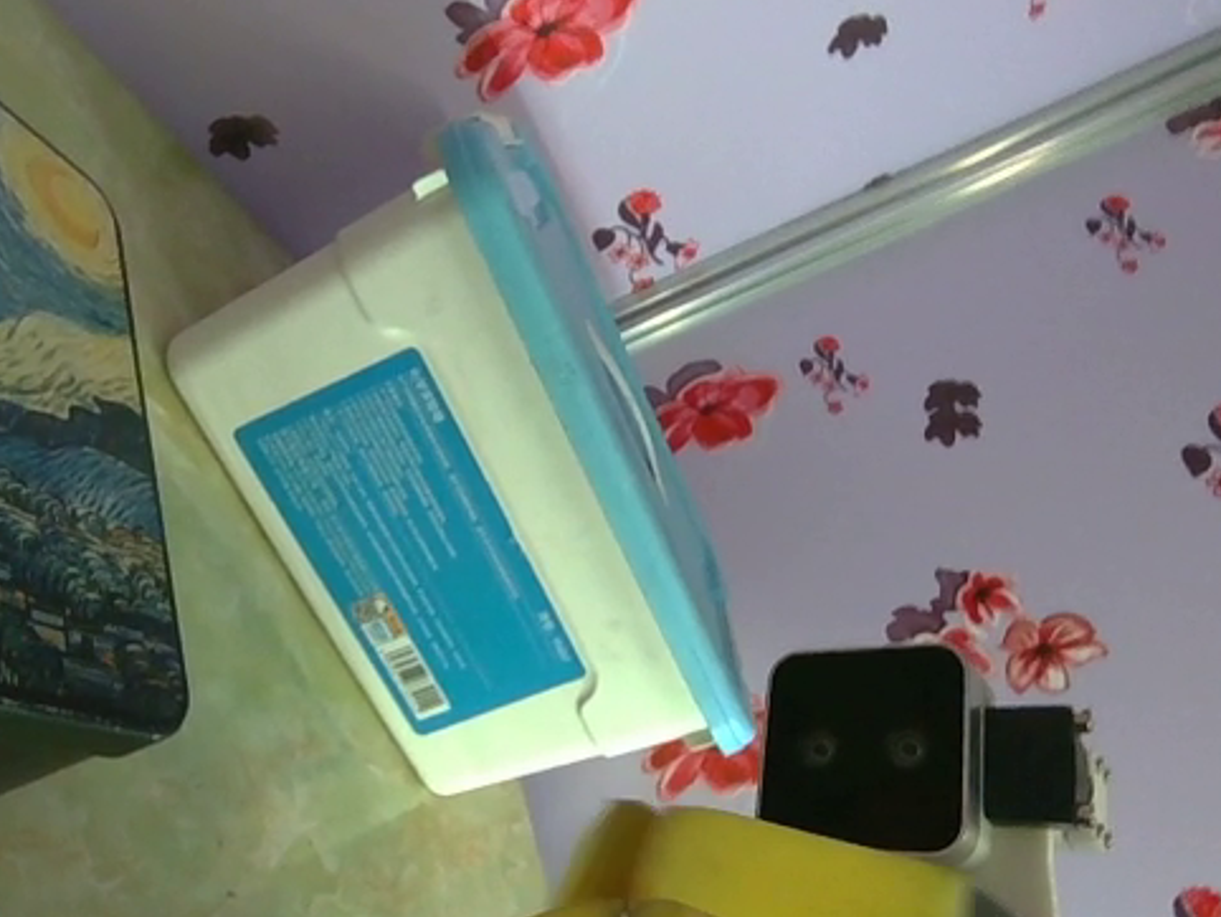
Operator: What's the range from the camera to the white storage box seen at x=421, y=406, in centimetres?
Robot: The white storage box seen at x=421, y=406 sits about 45.0 cm away.
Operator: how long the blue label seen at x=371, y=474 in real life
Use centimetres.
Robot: It measures roughly 17.9 cm.
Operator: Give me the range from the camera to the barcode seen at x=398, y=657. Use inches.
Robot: Maybe 20.0 in.
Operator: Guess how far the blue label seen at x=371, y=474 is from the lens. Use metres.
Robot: Maybe 0.467 m.
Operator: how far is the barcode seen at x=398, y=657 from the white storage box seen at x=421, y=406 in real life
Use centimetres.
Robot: My estimate is 13.3 cm.
